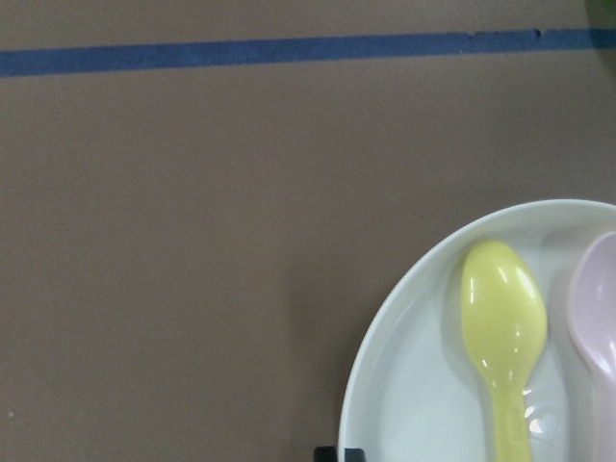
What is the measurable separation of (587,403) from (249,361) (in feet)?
0.449

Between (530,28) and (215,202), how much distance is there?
0.510 ft

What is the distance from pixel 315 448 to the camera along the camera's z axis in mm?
170

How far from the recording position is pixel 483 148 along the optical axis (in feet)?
0.616

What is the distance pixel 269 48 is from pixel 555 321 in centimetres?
15.8

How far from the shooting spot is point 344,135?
0.178m

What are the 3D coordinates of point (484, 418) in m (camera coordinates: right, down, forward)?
(0.069, 0.072, 0.175)

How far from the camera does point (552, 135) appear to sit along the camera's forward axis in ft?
0.636

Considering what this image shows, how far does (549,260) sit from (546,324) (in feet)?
0.086

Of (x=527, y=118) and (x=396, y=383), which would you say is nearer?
(x=396, y=383)

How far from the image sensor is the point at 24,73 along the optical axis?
161 mm

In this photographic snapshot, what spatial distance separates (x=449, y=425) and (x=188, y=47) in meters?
0.177

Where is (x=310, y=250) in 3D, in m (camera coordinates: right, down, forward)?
(0.001, 0.007, 0.173)

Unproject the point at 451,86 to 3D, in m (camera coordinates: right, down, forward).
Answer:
(0.060, -0.062, 0.187)

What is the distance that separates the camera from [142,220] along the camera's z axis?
6.49 inches

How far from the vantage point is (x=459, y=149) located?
0.186 metres

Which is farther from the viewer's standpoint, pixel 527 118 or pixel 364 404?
pixel 527 118

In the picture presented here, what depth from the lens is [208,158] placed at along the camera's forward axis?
0.170 metres

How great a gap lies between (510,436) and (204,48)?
19.2cm

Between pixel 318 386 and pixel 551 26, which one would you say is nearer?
pixel 318 386

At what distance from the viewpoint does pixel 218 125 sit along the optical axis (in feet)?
0.561
